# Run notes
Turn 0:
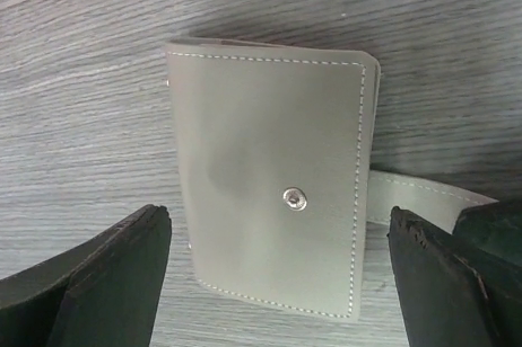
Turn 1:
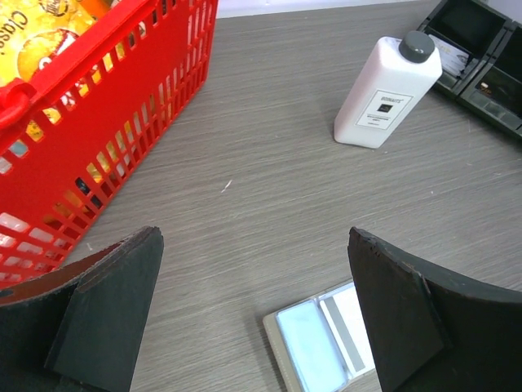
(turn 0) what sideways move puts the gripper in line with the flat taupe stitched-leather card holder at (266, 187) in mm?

Left 5 millimeters.

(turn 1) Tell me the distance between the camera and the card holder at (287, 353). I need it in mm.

About 334 millimeters.

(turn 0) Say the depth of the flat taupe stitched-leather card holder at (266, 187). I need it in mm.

About 163 millimeters.

